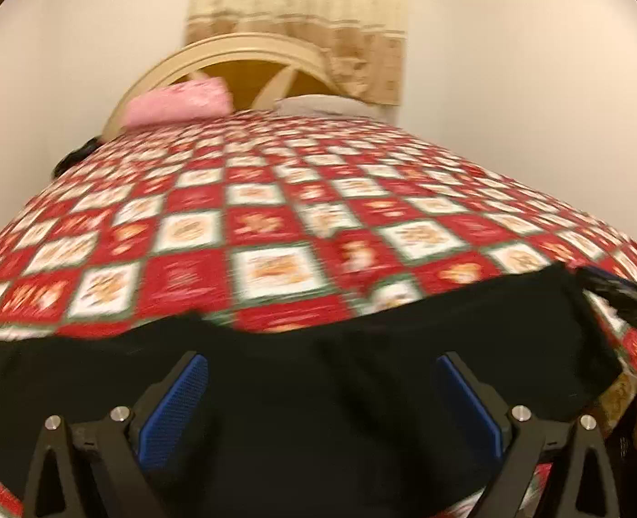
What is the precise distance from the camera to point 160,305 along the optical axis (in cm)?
21.5

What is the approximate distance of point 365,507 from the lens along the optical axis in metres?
0.097

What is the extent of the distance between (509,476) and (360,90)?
1.941m

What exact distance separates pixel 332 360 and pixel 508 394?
118 mm

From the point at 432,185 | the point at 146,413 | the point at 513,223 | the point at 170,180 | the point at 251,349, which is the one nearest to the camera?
the point at 146,413

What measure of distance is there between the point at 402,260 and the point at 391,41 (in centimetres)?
194.0

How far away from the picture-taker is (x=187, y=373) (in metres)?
0.091

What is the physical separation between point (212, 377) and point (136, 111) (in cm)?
144.1

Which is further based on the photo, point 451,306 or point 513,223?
point 513,223

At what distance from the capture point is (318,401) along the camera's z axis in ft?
0.472

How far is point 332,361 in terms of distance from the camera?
16.2 cm

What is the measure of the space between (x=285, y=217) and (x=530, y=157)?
5.303ft

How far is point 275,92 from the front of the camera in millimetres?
1492

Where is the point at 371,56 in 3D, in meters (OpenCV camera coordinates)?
(0.346, -1.350, 1.478)

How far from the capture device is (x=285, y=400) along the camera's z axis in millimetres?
142

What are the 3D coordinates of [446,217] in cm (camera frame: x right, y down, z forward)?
(17.7, -6.0, 35.8)

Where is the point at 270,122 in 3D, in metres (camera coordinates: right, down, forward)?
(-0.204, -0.582, 1.083)

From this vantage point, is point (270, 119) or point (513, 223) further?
point (270, 119)

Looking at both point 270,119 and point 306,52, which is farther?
point 306,52

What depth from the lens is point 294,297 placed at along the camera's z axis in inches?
9.47

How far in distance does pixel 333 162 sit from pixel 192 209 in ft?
1.156

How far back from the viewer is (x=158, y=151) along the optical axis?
0.707 m

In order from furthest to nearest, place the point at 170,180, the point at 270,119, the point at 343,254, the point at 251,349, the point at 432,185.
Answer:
the point at 270,119
the point at 432,185
the point at 170,180
the point at 343,254
the point at 251,349
